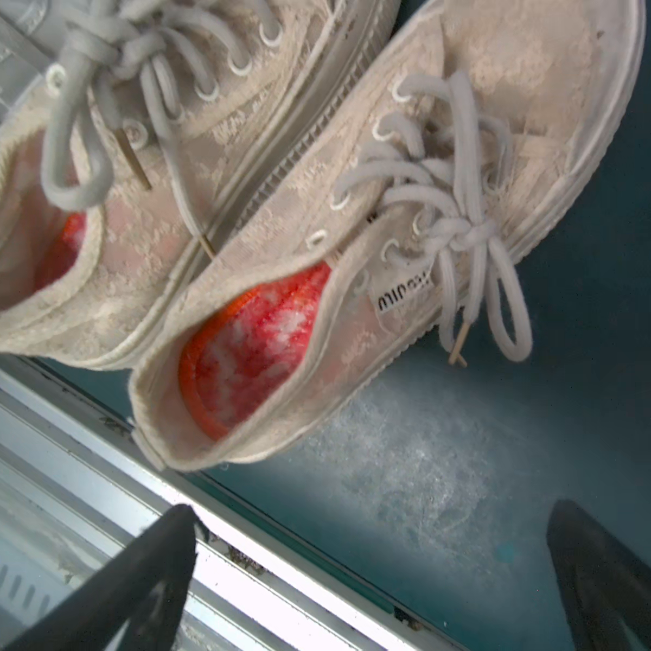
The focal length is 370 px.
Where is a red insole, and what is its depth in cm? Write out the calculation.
Position in the image: (253, 343)
Edge pixels: (187, 408), (330, 268)
Apparent span = sqrt((330 - 187)^2 + (408 - 268)^2) = 200 px
True span: about 7.4 cm
Distance = focal length * true span / apparent span = 370 * 7.4 / 200 = 13.7 cm
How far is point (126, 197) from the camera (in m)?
0.136
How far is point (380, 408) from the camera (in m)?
0.197
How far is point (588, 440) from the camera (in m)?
0.182
